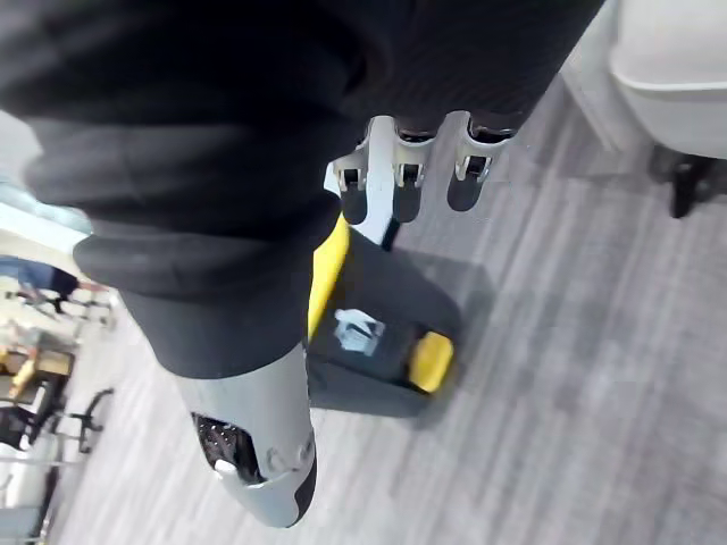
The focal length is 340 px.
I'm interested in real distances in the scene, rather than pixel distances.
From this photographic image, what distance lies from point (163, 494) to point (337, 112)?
1.889 m

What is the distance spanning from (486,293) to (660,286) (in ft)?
0.914

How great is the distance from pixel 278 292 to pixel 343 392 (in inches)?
23.41

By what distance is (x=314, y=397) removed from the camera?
584 millimetres

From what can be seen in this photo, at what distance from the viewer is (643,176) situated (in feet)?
2.002

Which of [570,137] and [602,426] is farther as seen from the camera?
[570,137]

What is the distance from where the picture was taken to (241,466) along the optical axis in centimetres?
7.6

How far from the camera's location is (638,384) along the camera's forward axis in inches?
20.17

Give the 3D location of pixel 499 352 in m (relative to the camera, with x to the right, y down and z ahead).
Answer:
(0.280, 0.131, 0.670)

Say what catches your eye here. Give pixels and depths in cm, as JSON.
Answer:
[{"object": "trash can", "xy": [374, 329], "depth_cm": 64.1}]

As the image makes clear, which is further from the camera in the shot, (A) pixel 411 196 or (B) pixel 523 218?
(B) pixel 523 218

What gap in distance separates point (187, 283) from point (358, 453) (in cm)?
86.4

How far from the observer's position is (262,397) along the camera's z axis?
0.071m

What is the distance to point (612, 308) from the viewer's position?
0.572 m

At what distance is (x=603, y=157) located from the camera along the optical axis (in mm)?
668

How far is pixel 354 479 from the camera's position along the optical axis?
79.9 cm

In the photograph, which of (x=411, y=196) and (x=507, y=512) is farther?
(x=507, y=512)

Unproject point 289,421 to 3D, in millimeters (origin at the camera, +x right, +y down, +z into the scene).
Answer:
(-15, 31, 78)
